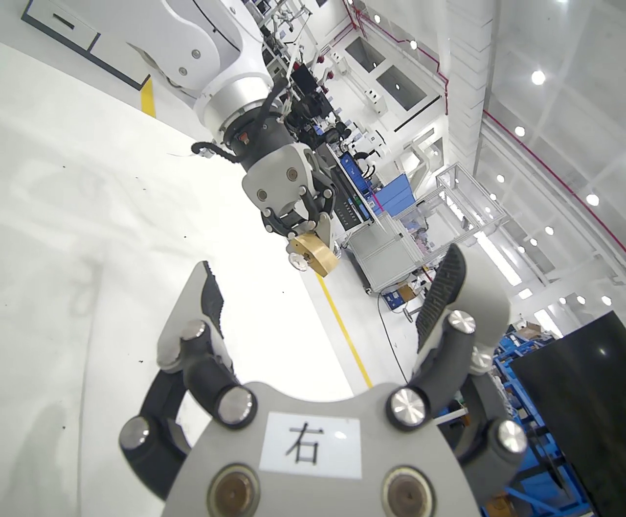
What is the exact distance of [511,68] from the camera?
11.211ft

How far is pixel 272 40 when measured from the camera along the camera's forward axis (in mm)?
4771

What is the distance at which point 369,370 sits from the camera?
204.5cm

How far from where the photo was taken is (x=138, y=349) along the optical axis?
0.239 metres

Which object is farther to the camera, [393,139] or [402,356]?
[393,139]

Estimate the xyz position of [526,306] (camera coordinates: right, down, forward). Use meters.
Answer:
(4.779, 1.281, 5.136)

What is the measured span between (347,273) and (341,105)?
522.0 centimetres

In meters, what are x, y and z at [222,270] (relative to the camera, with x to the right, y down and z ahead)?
(-0.162, 0.034, 0.400)

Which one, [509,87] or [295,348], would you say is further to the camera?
[509,87]

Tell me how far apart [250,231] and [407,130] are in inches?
258.32

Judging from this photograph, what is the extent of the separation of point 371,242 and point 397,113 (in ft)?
14.469

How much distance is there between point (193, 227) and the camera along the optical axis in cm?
40.3

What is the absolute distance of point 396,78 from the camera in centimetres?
566.3

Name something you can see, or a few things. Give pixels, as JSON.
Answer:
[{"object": "small silver key", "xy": [297, 261]}, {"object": "padlock", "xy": [320, 255]}]

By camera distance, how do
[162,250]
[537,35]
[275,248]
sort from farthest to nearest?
1. [537,35]
2. [275,248]
3. [162,250]

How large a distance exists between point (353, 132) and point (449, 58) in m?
2.197

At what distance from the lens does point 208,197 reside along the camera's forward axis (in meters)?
0.483

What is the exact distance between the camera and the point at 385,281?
3096 mm
